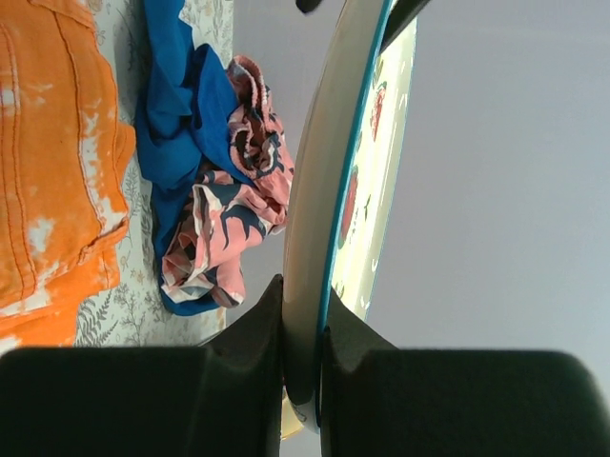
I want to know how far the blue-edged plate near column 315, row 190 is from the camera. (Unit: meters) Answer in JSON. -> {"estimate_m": 0.081}
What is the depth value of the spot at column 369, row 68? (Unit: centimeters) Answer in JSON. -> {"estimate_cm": 8.2}
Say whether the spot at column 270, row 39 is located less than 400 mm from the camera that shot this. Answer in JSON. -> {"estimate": false}
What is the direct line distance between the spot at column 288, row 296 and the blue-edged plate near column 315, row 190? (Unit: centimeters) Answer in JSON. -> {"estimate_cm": 2.6}
